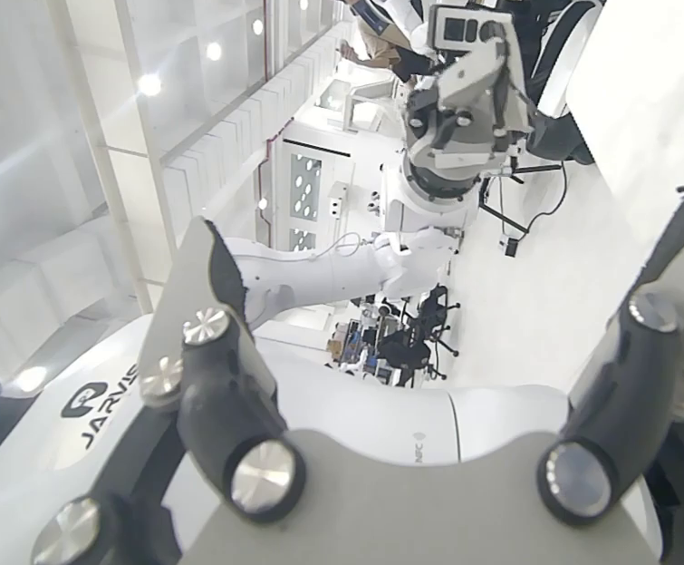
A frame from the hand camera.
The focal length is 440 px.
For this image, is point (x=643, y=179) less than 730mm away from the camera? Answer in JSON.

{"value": true}

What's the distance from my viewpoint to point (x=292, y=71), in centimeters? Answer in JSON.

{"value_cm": 547.0}

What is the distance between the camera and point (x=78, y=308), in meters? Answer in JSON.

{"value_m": 4.926}

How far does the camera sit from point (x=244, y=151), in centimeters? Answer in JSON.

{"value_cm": 536.8}

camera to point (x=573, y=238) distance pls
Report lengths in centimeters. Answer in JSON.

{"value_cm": 187.8}

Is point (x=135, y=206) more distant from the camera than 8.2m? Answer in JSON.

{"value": false}

